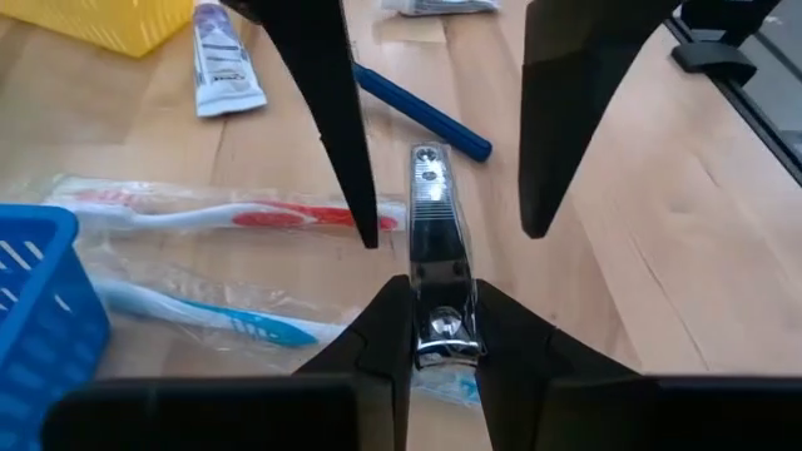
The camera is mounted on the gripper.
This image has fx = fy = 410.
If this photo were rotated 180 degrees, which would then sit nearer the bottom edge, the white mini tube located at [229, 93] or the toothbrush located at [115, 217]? the white mini tube
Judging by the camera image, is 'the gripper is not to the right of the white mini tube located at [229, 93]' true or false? false
